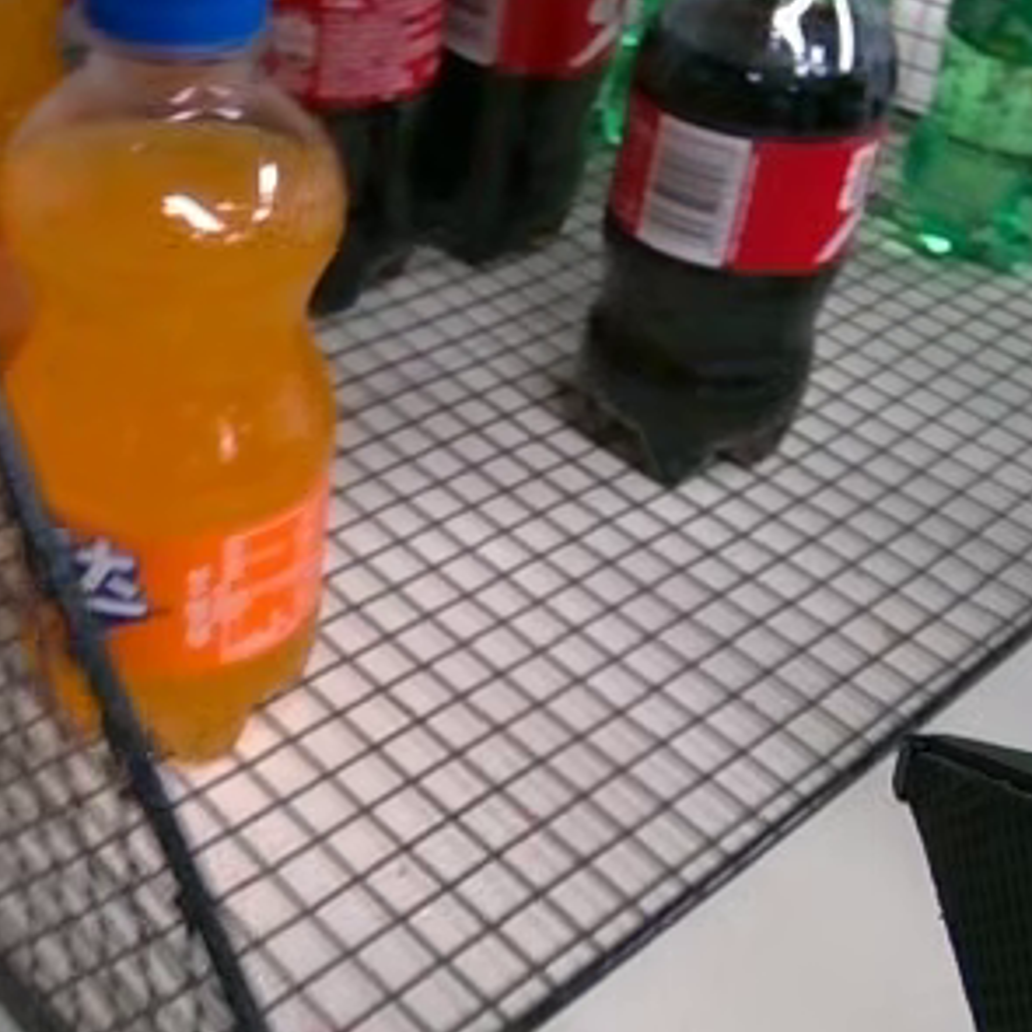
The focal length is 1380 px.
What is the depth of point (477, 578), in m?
0.327
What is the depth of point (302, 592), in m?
0.261
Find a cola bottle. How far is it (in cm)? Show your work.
Pixel: (771, 61)
Endpoints: (632, 111), (871, 164)
Apparent size = sqrt((871 - 632)^2 + (164 - 111)^2) = 245 px
Physical size ≈ 5.3 cm
Depth = focal length * physical size / apparent size = 1380 * 5.3 / 245 = 29.9 cm
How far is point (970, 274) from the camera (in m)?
0.442
